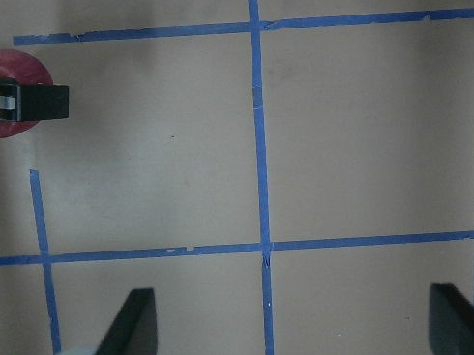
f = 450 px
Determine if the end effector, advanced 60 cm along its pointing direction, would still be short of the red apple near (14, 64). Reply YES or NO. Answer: NO
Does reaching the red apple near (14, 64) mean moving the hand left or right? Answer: Hmm, left.
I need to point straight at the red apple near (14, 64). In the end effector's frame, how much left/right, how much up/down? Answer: You'd move 22.9 cm to the left and 9.3 cm up.
